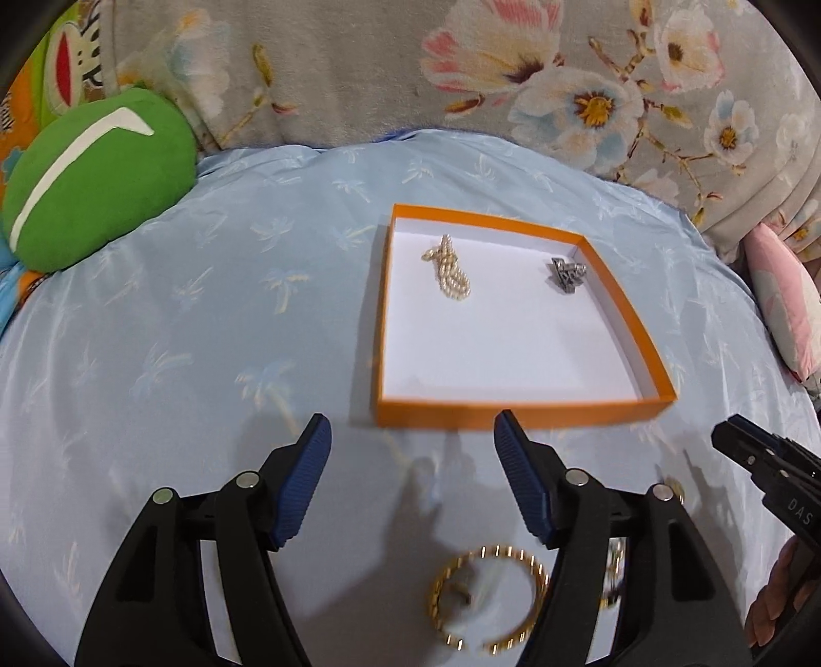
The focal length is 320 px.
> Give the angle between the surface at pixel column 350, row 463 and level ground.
0°
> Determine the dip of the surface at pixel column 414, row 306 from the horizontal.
1°
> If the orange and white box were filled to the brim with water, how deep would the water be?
0.03 meters
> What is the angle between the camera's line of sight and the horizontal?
48°
